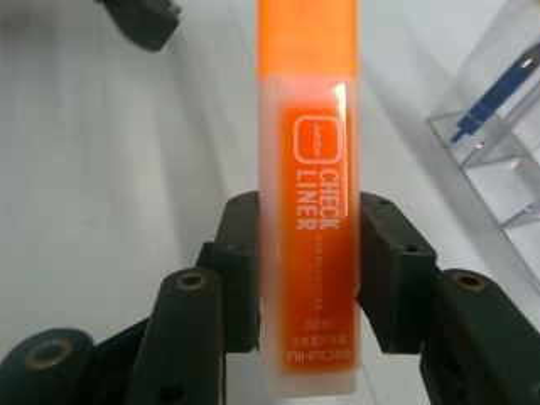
Any idea how far the orange highlighter at (307,210) is from the point at (130,343), in cm? A rough figure will do. Answer in JSON.
=> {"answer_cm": 4}
I need to know which is nearer the camera, the point at (98,220) or the point at (306,100). Answer in JSON.
=> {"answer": "point at (306,100)"}
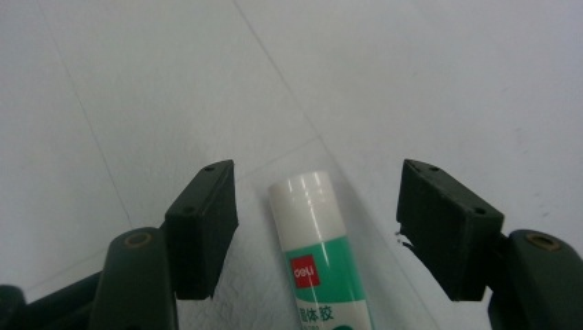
Any idea how far the glue stick at (316,253) is from the white table at (425,76), in cm? A rough figure will do. Answer in JSON.
=> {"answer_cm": 11}
I need to know which is nearer the camera, the glue stick at (316,253) or the point at (528,238). Answer in JSON.
=> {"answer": "point at (528,238)"}
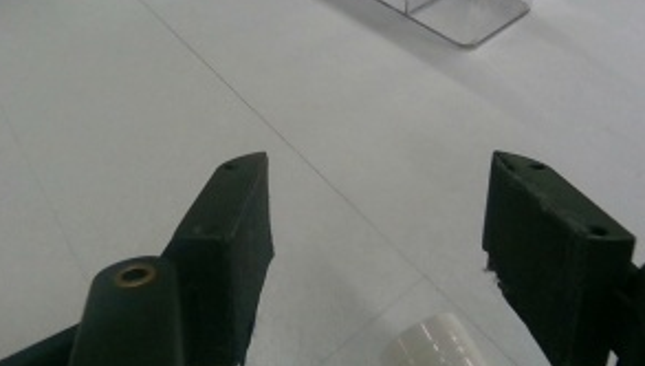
Any idea how far the point at (430,27) is from the point at (624,305), in cm? A rough figure will do. Answer in JSON.
=> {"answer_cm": 21}
I need to know which is nearer the camera, the point at (430,27) or the point at (626,243). Answer in JSON.
=> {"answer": "point at (626,243)"}
